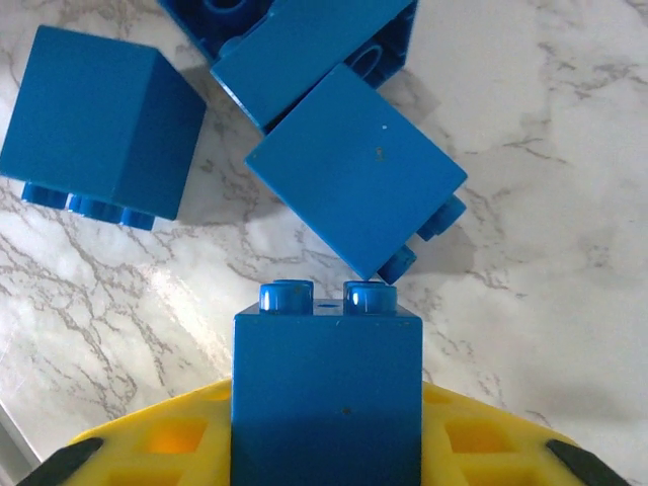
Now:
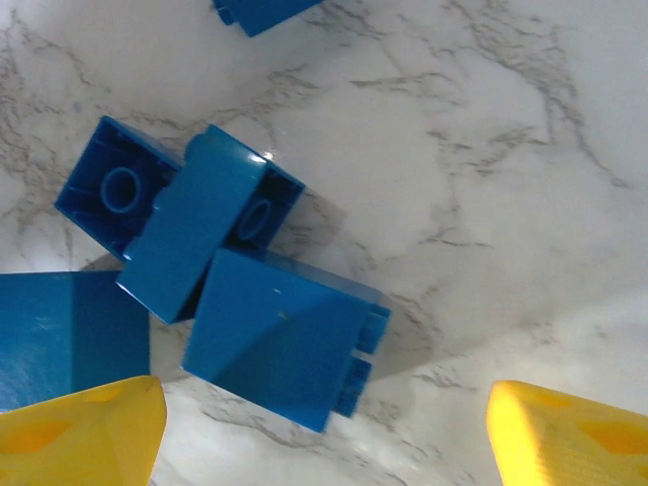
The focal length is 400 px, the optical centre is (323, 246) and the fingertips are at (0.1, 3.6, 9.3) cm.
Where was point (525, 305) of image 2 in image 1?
[589, 226]
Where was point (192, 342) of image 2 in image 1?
[267, 141]
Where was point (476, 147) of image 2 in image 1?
[581, 69]
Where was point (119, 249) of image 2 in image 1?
[209, 47]
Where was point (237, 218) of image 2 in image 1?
[358, 47]
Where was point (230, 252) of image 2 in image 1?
[350, 71]
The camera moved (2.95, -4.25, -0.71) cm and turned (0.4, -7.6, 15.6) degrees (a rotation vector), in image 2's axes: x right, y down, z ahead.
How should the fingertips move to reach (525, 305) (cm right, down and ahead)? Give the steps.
In image 1: (589, 226)
Lens distortion: small
Corrected for the turn = (589, 226) rotated by (-0.4, 7.6, -15.6) degrees = (655, 141)
Disparity in y = 141 − 305 = -164 px
Pixels from centre = 141 − 246 = -105 px
Depth = (focal length × move down − pixels from centre × move ahead) / disparity = (400 × (-4.25) − (-105) × (-0.71)) / (-164) = (-1700 − 74.55) / (-164) = -1774.55 / (-164) = 10.8 cm
Right of the camera = (x − centre x) × depth / focal length = (525 − 323) × 10.8 / 400 = 5.5 cm
Down from the camera = (y − centre y) × depth / focal length = (305 − 246) × 10.8 / 400 = 1.6 cm
Offset = (right, down, depth) − fingertips = (5.5, 1.6, 10.8) − (0.1, 3.6, 9.3) = (5.4, -2.0, 1.5) cm
Is that point where the fingertips would close? no
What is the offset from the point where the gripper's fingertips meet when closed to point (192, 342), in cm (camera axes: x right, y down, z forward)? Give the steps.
In image 1: (267, 141)
Lens distortion: small
Corrected for the turn = (267, 141) rotated by (-0.4, 7.6, -15.6) degrees = (295, 157)
Disparity in y = 157 − 342 = -185 px
Pixels from centre = 157 − 246 = -89 px
Depth = (focal length × move down − pixels from centre × move ahead) / disparity = (400 × (-4.25) − (-89) × (-0.71)) / (-185) = (-1700 − 63.19) / (-185) = -1763.19 / (-185) = 9.5 cm
Right of the camera = (x − centre x) × depth / focal length = (192 − 323) × 9.5 / 400 = -3.1 cm
Down from the camera = (y − centre y) × depth / focal length = (342 − 246) × 9.5 / 400 = 2.3 cm
Offset = (right, down, depth) − fingertips = (-3.1, 2.3, 9.5) − (0.1, 3.6, 9.3) = (-3.2, -1.3, 0.2) cm
Is that point where the fingertips would close? maybe
